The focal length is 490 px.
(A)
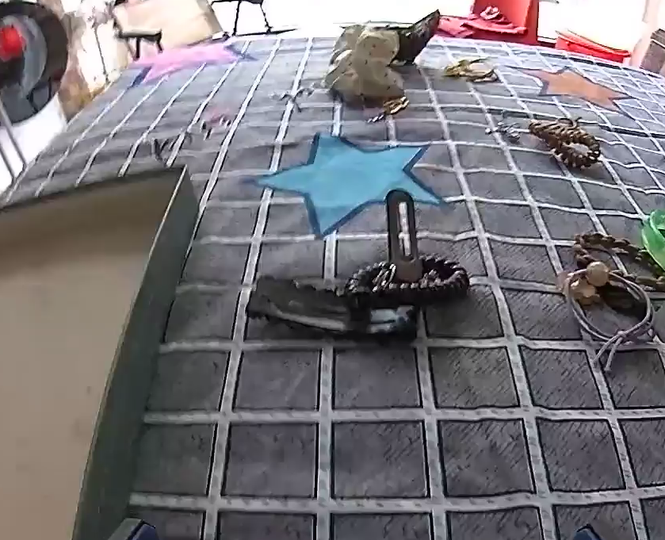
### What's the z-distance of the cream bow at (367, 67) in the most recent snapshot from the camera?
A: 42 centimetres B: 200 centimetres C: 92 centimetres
A

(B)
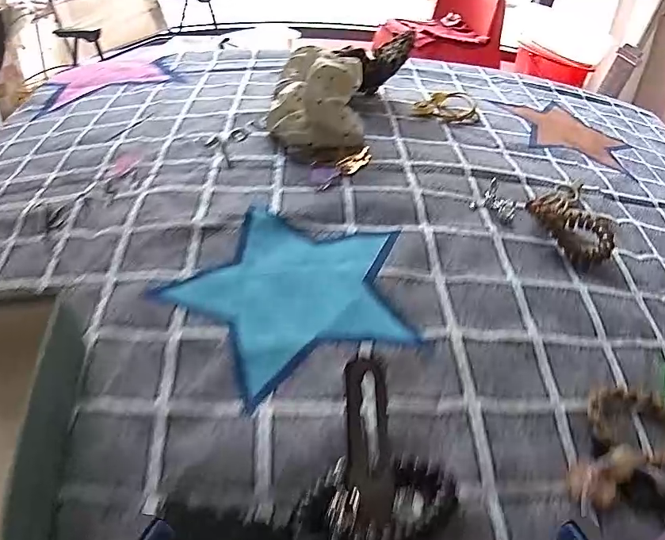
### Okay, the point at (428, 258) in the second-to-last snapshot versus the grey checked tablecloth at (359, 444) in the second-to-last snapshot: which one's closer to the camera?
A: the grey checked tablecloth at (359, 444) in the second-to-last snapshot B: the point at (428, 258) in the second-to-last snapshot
A

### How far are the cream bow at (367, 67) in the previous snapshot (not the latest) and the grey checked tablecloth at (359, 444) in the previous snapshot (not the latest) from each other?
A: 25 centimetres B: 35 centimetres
B

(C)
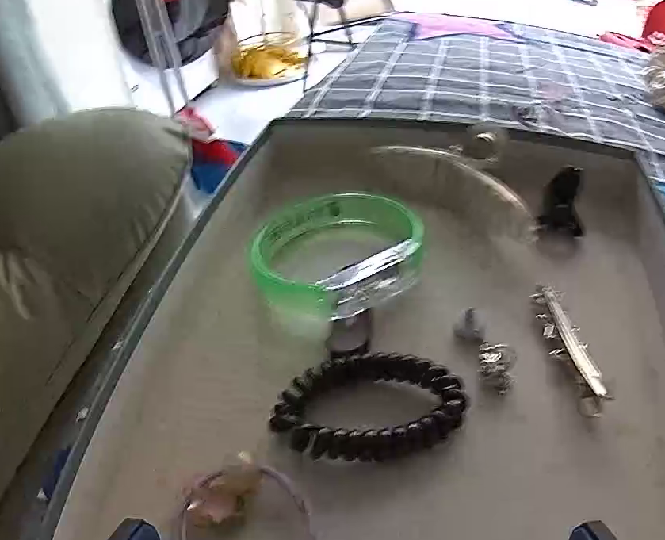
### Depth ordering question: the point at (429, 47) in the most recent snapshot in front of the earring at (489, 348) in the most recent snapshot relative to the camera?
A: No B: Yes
A

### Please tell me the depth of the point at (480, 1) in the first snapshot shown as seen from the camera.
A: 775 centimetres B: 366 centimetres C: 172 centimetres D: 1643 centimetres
C

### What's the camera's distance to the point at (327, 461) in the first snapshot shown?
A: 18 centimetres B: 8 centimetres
A

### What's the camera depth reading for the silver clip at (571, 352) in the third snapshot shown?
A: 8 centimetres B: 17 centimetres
B

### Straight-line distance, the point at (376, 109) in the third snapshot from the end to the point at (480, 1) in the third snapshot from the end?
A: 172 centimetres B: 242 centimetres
A

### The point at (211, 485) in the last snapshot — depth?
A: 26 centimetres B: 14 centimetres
B

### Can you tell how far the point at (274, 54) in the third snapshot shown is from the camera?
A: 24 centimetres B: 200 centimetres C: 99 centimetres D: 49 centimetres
B

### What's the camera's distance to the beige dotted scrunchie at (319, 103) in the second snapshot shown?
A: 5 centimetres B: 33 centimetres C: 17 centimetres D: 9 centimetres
B

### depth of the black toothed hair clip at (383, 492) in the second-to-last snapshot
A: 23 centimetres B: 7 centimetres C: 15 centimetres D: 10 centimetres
C

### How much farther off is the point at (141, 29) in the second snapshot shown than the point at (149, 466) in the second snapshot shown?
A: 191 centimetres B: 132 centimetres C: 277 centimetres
B

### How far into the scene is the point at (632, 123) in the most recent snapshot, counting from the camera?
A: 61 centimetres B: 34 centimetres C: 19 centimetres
B

